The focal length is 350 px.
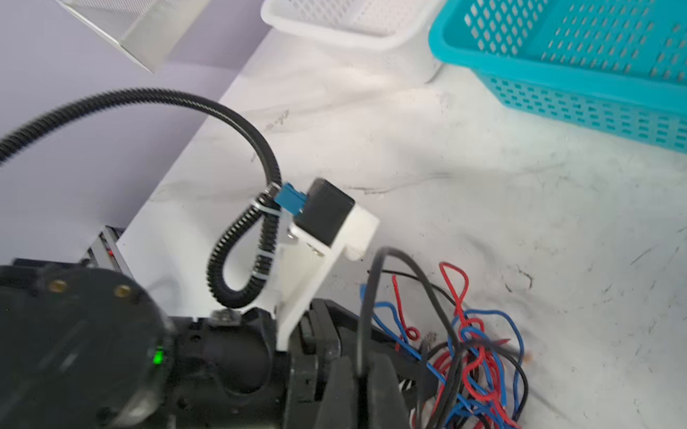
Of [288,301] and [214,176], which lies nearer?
[288,301]

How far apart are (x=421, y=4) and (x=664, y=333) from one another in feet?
1.33

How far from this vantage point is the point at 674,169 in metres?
0.25

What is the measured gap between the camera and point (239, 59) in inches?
25.85

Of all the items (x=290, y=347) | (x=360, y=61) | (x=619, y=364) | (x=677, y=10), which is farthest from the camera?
(x=360, y=61)

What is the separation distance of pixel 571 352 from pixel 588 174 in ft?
0.43

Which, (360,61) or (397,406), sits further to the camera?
(360,61)

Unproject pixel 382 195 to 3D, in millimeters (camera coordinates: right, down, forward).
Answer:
(42, -20, 374)

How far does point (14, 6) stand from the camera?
1.448 feet

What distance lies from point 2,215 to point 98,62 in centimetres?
24.9

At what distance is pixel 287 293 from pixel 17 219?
56.4 cm

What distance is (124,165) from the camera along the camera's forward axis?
24.16 inches

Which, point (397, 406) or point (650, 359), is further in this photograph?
point (650, 359)

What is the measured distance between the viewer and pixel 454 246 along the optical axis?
12.41 inches

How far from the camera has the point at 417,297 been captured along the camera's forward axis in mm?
317

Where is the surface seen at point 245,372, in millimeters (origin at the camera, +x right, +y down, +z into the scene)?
(-53, 79, 206)

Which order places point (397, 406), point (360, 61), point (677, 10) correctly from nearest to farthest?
point (397, 406) → point (677, 10) → point (360, 61)

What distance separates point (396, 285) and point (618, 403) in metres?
0.17

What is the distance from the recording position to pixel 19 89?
0.48m

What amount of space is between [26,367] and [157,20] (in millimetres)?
409

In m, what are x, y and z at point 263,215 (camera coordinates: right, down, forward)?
(-0.048, -0.001, 0.218)

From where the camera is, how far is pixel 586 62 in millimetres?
303

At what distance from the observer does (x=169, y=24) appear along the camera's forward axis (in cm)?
43.8
